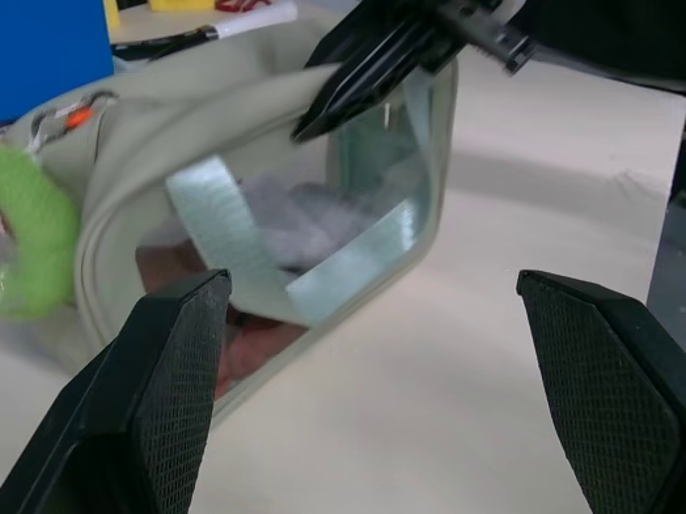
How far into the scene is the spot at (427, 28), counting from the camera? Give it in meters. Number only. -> 0.227
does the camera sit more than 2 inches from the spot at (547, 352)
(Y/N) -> Y.
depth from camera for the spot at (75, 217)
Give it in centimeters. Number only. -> 20.3
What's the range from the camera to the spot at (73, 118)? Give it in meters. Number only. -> 0.210
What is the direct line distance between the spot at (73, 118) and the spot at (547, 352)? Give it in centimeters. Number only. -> 20.3
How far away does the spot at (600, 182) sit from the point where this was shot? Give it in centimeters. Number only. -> 48.8
